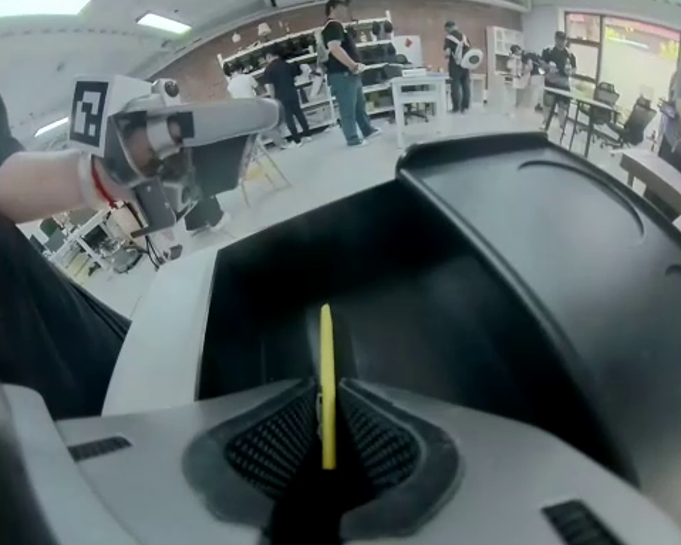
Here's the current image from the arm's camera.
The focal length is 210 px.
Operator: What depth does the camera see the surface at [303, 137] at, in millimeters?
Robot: In this image, the depth of the surface at [303, 137] is roughly 3444 mm.
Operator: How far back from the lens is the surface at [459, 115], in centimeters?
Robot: From the lens, the surface at [459, 115] is about 313.9 cm away.
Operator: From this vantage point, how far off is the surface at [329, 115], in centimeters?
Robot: From where the picture was taken, the surface at [329, 115] is about 351.5 cm away.
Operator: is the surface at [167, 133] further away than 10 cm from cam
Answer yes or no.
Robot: yes
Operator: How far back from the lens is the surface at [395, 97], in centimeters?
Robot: The range from the camera to the surface at [395, 97] is 201.9 cm.
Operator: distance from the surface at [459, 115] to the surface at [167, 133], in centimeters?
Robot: The distance separating the surface at [459, 115] and the surface at [167, 133] is roughly 470.8 cm.
